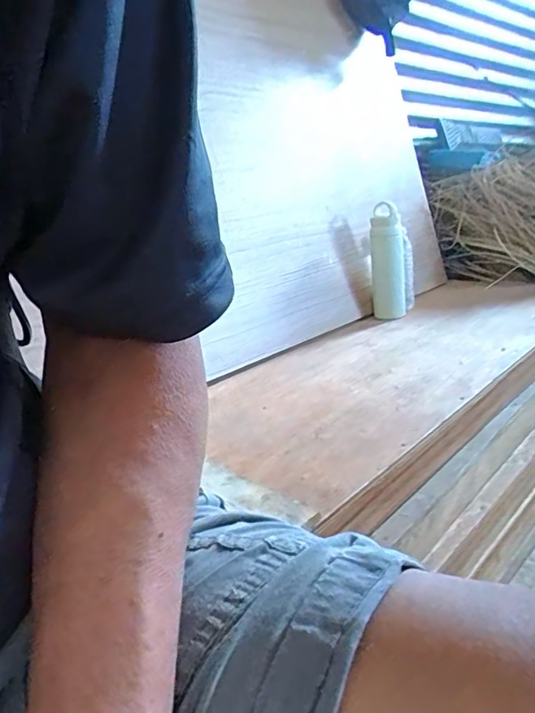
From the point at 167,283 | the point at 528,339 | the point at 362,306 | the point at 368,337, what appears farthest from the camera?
the point at 362,306

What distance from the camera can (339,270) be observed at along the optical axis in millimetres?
1116

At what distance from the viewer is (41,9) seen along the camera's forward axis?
148 mm

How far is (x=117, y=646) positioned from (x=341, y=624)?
0.270 ft

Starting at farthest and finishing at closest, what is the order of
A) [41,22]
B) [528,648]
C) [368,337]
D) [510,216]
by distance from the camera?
1. [510,216]
2. [368,337]
3. [528,648]
4. [41,22]

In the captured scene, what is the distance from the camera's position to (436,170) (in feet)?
5.254

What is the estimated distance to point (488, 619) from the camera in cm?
18.8

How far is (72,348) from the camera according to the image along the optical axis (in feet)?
0.790

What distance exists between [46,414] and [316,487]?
0.346 meters

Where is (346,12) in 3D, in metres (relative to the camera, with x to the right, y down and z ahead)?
(0.176, -0.765, 1.143)

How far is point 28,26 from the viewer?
149mm

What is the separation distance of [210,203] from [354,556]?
6.77 inches

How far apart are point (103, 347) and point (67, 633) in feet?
0.382

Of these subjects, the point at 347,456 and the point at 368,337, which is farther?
the point at 368,337

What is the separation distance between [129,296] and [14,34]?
0.103 m

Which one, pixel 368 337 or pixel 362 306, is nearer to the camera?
pixel 368 337

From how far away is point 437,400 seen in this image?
27.61 inches

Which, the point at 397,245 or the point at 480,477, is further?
the point at 397,245

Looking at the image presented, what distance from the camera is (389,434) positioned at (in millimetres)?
615

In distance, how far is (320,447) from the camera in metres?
0.610

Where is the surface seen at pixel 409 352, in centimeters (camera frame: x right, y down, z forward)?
(24.6, -0.6, 89.3)

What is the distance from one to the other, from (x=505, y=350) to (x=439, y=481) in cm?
31.5

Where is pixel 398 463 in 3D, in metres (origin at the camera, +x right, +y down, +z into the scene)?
(0.149, 0.121, 0.583)
